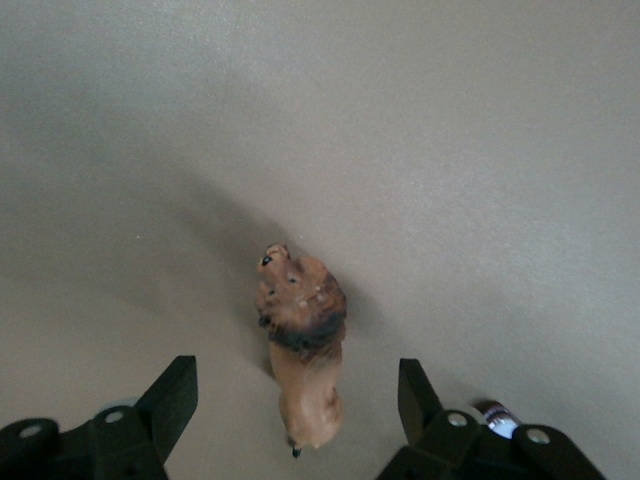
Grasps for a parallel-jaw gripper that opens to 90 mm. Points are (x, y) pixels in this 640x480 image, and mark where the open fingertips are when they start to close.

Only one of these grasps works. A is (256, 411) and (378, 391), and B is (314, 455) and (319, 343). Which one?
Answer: A

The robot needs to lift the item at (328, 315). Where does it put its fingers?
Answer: [[249, 338], [371, 314]]

